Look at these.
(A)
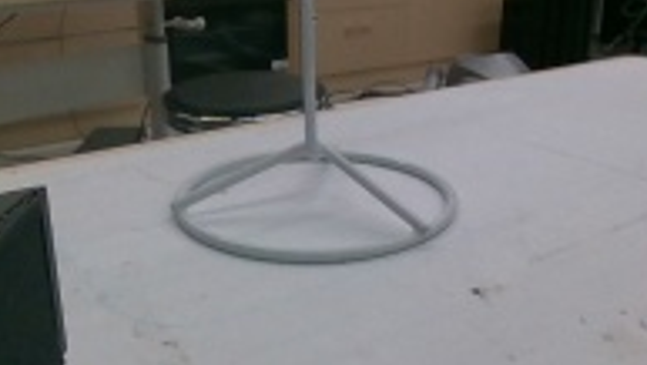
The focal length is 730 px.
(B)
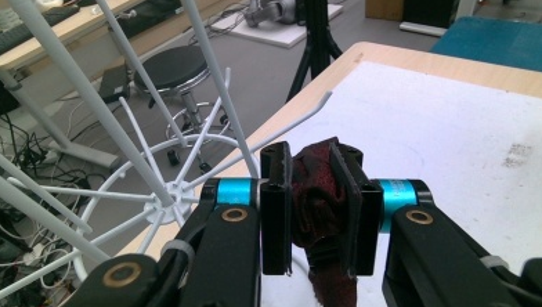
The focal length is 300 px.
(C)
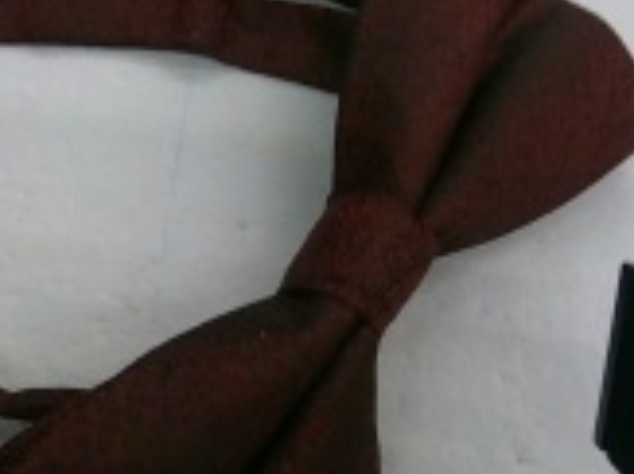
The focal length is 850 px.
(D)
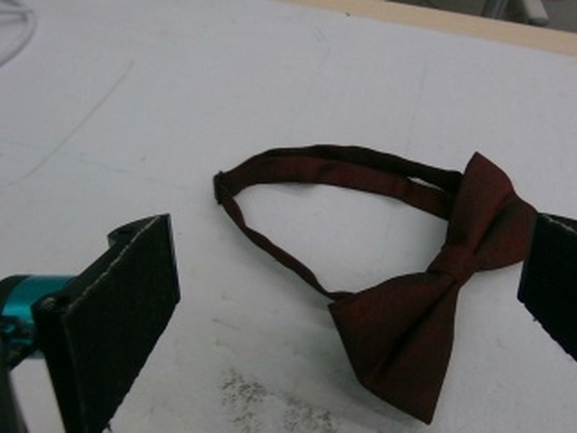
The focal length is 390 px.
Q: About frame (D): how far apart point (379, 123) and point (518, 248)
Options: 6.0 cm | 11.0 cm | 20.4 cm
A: 11.0 cm
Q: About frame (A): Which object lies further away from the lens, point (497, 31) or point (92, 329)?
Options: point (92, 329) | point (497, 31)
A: point (497, 31)
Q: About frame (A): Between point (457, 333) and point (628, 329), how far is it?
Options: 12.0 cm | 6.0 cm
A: 6.0 cm
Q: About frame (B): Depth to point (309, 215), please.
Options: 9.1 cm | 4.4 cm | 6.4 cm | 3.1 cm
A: 9.1 cm
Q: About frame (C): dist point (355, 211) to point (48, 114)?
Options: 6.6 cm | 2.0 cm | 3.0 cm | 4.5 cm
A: 6.6 cm
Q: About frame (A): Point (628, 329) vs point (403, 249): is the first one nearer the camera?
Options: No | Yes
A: Yes
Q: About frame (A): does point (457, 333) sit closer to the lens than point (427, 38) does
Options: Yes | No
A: Yes
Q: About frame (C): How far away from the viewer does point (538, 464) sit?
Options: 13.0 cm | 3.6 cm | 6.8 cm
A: 13.0 cm
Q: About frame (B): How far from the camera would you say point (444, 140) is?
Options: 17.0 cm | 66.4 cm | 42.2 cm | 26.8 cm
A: 42.2 cm
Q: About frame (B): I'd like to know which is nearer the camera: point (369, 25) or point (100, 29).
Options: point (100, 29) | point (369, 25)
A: point (100, 29)
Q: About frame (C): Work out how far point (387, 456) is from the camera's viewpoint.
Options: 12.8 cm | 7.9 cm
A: 12.8 cm
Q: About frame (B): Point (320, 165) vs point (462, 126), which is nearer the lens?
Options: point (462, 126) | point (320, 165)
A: point (320, 165)
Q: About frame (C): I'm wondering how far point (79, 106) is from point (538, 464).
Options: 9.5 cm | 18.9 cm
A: 9.5 cm
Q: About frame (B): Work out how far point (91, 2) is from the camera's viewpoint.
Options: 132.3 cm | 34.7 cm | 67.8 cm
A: 132.3 cm
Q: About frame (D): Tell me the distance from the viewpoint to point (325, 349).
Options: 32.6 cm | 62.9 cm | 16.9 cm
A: 16.9 cm
